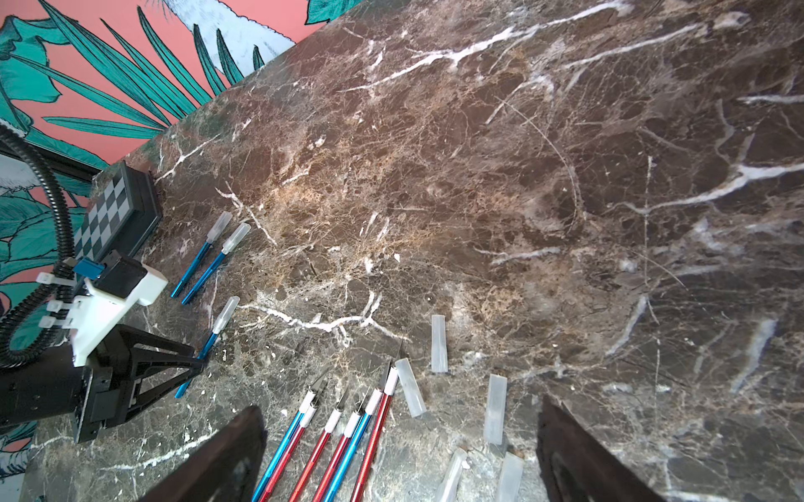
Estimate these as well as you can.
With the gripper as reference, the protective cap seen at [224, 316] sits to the left.
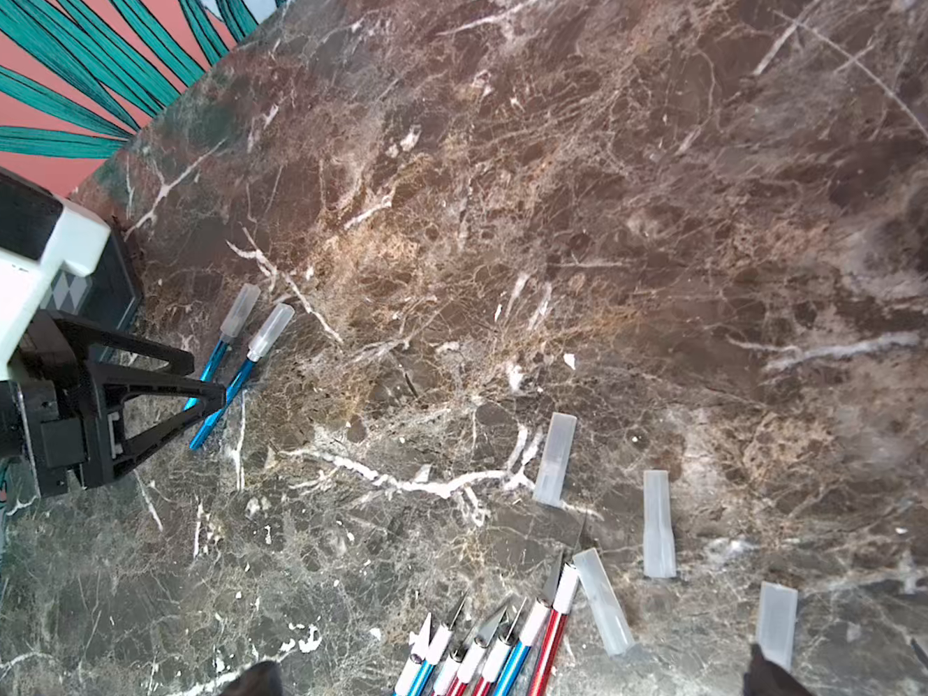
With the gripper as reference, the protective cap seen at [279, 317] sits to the left.
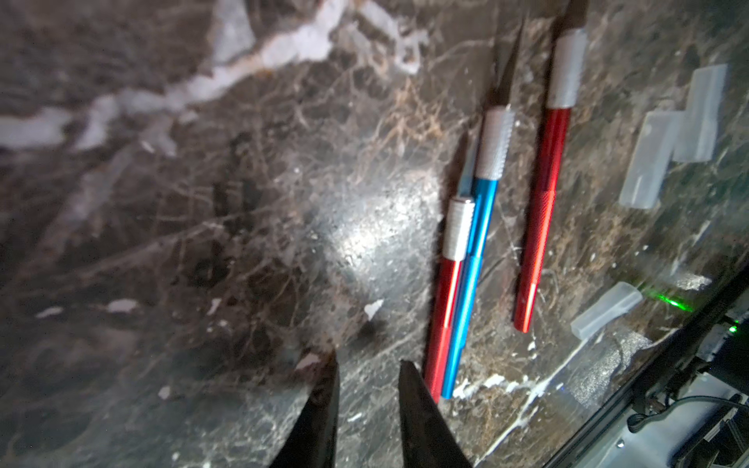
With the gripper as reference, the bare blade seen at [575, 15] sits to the right.
